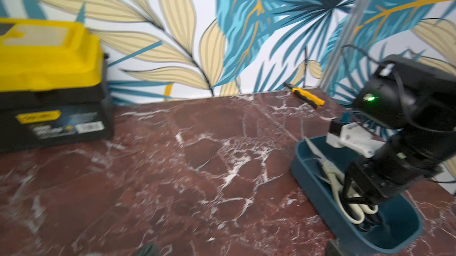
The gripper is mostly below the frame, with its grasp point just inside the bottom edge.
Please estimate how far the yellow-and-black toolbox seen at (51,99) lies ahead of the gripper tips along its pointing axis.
Close to 243 mm.

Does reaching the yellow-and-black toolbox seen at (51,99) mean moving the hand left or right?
Should be left.

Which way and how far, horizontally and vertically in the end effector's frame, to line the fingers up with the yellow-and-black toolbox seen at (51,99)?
Go 328 mm left and 23 mm up.

